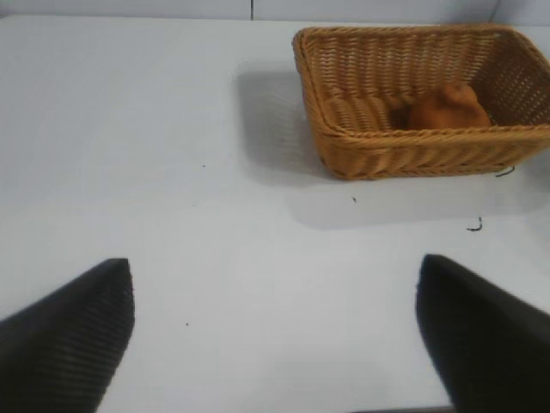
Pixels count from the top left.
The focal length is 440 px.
the point at (336, 233) observed depth = 43.7 cm
the point at (436, 218) range from camera = 45.6 cm
more remote of the point at (6, 176) and the point at (39, 73) = the point at (39, 73)
the point at (6, 176) to the point at (336, 233) dist = 33.7 cm
distance from camera to the point at (354, 258) = 42.0 cm
the point at (358, 297) camera distance = 39.4 cm
